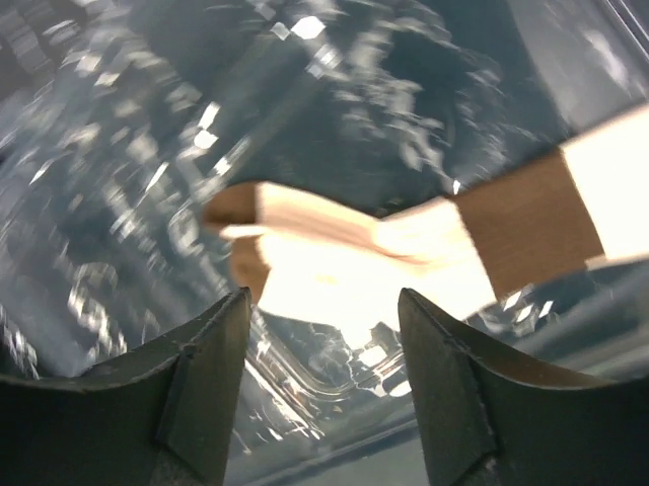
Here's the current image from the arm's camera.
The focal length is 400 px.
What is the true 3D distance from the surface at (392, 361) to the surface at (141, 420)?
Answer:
roughly 24.9 centimetres
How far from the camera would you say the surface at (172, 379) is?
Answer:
roughly 7.5 centimetres
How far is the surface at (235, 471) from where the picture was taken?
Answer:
roughly 35.9 centimetres
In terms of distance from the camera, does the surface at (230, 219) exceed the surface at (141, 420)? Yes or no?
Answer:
yes
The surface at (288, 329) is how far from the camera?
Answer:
roughly 30.4 centimetres
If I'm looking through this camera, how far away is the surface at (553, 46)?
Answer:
roughly 21.6 centimetres
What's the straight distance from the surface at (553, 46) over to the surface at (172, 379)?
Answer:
roughly 24.9 centimetres
